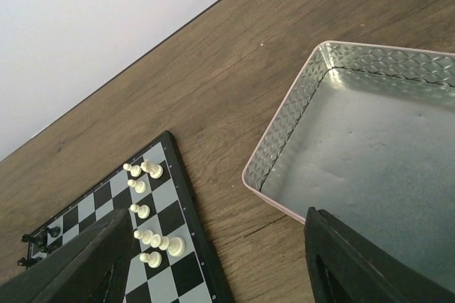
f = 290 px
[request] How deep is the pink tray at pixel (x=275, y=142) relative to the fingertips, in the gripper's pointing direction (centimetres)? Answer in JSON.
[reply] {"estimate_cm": 19.5}
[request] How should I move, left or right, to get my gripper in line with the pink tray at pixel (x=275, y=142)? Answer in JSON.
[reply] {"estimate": "right"}
